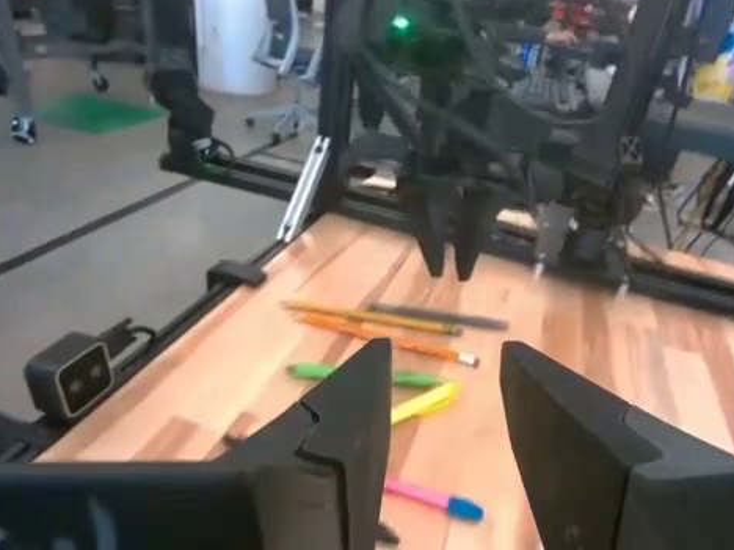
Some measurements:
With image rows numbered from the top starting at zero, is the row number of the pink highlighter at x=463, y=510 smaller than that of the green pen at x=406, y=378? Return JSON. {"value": "no"}
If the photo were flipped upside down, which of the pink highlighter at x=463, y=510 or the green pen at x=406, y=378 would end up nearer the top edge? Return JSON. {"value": "the pink highlighter"}
